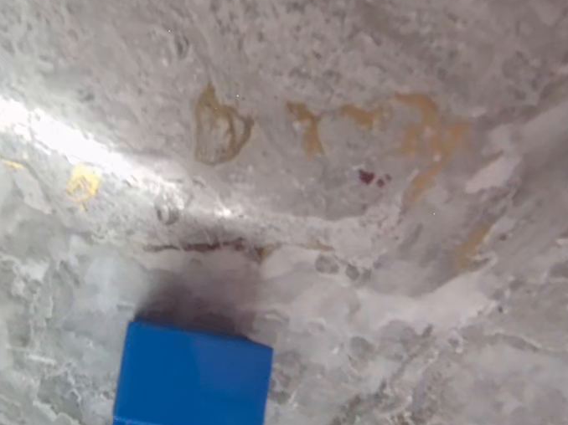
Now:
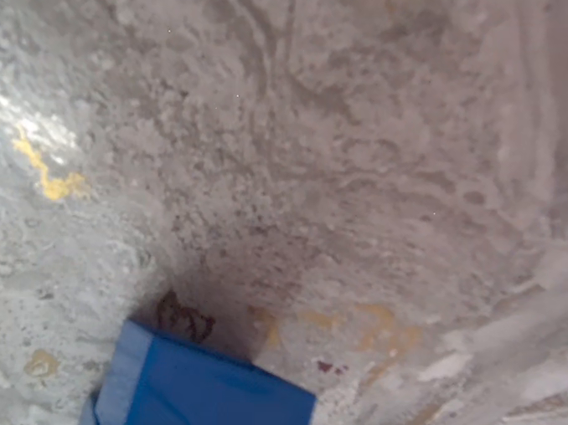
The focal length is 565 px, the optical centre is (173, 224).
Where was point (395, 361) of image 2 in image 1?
[439, 168]
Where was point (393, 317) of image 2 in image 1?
[436, 110]
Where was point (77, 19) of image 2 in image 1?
out of view
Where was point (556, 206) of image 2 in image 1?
out of view
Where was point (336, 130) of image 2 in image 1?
out of view
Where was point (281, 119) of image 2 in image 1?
out of view
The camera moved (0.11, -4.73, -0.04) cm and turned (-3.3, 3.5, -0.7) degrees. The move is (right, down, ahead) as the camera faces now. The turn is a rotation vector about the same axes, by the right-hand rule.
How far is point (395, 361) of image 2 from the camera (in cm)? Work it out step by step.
Same point in image 1: (439, 168)
Lens distortion: small, but non-square pixels can throw off triangulation
Depth ≈ 12.8 cm
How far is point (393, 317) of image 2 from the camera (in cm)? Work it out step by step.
Same point in image 1: (436, 110)
Lens distortion: small, but non-square pixels can throw off triangulation
Depth ≈ 12.1 cm
